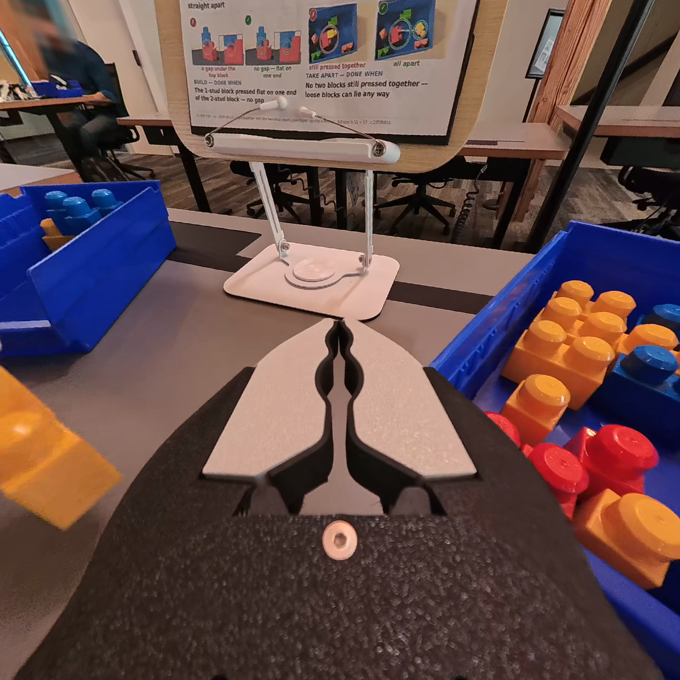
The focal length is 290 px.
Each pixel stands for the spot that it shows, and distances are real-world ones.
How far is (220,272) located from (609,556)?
0.48 meters

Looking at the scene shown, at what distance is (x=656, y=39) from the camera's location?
378.1cm

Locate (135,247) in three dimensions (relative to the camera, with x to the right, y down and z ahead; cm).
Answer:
(-27.8, -12.6, 38.7)

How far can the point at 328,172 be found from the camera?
358.3 centimetres

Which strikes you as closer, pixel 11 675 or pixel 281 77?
pixel 11 675

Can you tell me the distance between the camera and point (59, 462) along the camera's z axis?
140 millimetres

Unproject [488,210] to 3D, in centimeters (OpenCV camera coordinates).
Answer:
(129.2, -112.6, 248.1)

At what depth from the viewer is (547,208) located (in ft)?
3.90

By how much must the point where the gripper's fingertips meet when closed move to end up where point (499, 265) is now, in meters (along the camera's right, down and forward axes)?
(0.241, -0.104, 0.288)

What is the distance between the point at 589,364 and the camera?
218 mm

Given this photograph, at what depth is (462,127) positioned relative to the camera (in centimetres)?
24.2

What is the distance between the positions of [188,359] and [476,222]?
8.389ft

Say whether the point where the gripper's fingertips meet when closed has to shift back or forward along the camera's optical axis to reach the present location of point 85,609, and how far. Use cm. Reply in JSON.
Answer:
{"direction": "back", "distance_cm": 9.9}

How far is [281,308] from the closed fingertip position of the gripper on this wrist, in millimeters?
236

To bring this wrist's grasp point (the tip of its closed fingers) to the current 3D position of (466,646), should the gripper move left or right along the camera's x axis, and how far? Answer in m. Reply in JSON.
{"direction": "right", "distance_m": 0.017}

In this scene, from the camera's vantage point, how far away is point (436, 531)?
51 mm

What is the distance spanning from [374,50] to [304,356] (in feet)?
0.95

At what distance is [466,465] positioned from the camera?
6.6 cm

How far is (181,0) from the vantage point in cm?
28.1

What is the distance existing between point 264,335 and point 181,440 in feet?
0.86

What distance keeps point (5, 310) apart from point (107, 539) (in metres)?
0.51

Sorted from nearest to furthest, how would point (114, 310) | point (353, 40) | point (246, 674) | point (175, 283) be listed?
point (246, 674) < point (353, 40) < point (114, 310) < point (175, 283)

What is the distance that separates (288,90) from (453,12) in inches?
5.88

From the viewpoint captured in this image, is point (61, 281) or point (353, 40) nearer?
point (353, 40)

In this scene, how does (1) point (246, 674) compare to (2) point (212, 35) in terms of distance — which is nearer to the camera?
(1) point (246, 674)

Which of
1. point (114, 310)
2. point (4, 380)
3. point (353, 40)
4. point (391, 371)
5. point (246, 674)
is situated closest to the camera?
point (246, 674)

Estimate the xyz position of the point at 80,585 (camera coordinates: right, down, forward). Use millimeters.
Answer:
(-43, 41, 47)
